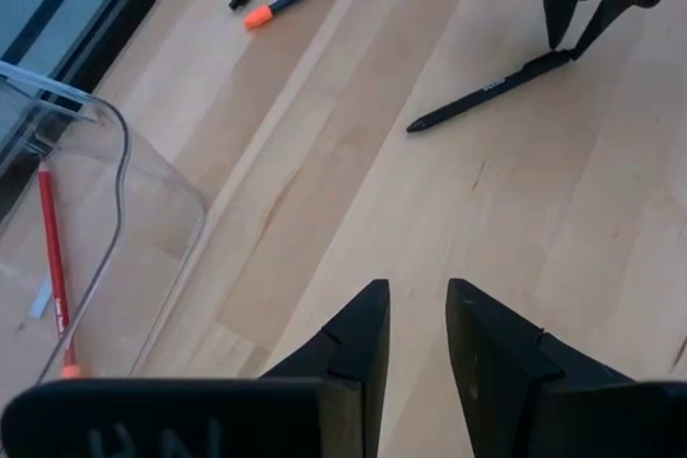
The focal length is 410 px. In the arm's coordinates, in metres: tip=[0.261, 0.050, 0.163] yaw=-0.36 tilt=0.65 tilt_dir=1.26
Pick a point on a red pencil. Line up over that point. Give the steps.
Red pencil: pixel (43, 177)
Where the gripper would land: (406, 339)
Gap right in the image ≈ -0.278 m
Gap up in the image ≈ 0.123 m
Image right, in the arm's axes = (cos(yaw), sin(yaw)) = (cos(-0.36), sin(-0.36)) = (0.936, -0.352)
Image up, in the arm's axes = (-sin(yaw), cos(yaw)) = (0.352, 0.936)
Move = gap right × image right + gap up × image up = -0.278 × (0.936, -0.352) + 0.123 × (0.352, 0.936) = (-0.217, 0.213) m
Target = tip + move = (0.261, 0.050) + (-0.217, 0.213) = (0.044, 0.263) m
Length of the move = √((-0.217)² + 0.213²) = 0.304 m
Lined up before moving (within 0.02 m)? 0.304 ≥ 0.02, so no
